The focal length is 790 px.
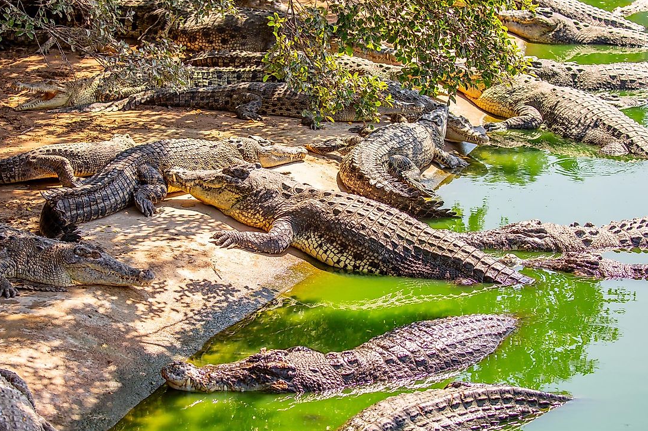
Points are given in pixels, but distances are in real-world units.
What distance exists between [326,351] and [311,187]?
224cm

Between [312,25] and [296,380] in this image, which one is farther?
[312,25]

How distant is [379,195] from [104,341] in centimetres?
369

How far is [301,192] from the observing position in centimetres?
766

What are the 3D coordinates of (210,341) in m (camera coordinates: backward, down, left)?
(-5.93, 0.95, 0.86)

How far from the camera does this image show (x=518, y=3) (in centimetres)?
791

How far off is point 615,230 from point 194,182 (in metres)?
4.19

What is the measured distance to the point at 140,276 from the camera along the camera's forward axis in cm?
600

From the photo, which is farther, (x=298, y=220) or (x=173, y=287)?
(x=298, y=220)

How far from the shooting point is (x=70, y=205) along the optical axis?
6956 millimetres

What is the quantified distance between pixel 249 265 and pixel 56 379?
7.52 feet

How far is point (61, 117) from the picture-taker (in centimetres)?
992

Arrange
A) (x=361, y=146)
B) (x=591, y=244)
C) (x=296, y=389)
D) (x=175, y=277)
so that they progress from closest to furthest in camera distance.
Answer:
1. (x=296, y=389)
2. (x=175, y=277)
3. (x=591, y=244)
4. (x=361, y=146)

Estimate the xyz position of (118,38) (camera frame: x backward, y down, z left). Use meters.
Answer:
(-14.02, -3.15, 3.66)

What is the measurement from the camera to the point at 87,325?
18.3 feet

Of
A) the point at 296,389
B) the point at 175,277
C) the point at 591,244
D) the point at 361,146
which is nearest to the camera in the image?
the point at 296,389

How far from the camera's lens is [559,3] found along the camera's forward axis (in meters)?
16.9

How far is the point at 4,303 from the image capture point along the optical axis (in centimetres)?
559

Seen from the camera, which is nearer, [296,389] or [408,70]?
[296,389]

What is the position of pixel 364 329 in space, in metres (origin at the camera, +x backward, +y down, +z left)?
(-6.23, 0.90, -0.32)

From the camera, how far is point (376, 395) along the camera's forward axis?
539 centimetres

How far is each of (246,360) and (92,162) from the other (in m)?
3.58

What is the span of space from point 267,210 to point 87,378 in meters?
2.89
